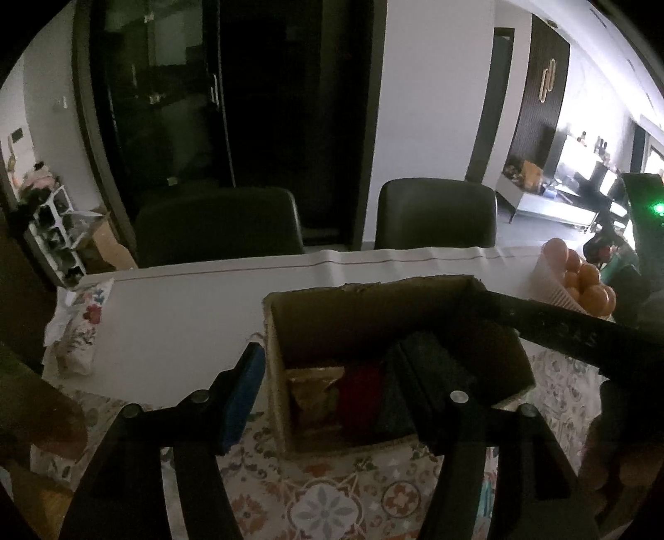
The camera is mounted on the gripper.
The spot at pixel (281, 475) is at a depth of 0.24 m.
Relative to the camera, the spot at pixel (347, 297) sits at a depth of 0.25 m.
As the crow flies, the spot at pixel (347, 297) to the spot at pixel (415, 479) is 0.25 m.
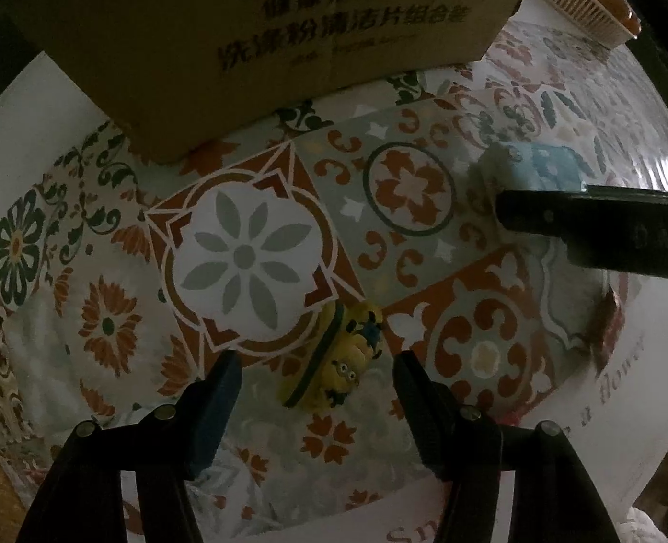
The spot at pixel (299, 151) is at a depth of 0.15 m.
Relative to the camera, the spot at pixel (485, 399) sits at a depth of 0.14 m.
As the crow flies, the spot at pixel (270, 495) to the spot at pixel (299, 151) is 0.19 m.
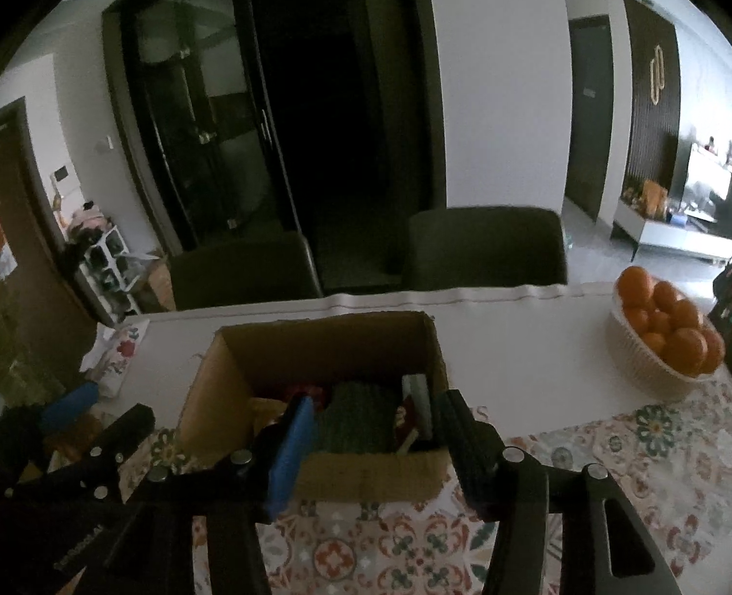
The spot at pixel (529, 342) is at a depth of 0.42 m.
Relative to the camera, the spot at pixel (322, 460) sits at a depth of 0.18 m.
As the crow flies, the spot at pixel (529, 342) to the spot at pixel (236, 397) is 0.43 m.
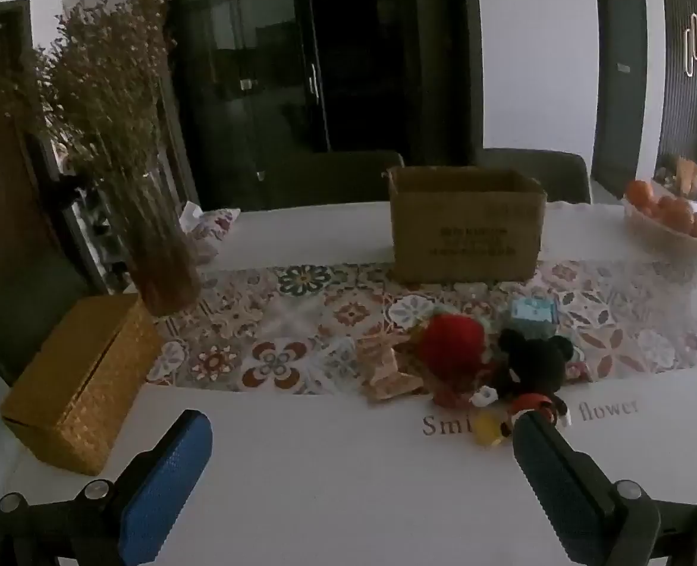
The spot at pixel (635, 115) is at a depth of 2.14 m.
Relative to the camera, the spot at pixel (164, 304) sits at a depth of 0.59 m.
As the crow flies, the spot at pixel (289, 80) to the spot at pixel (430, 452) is 1.74 m.
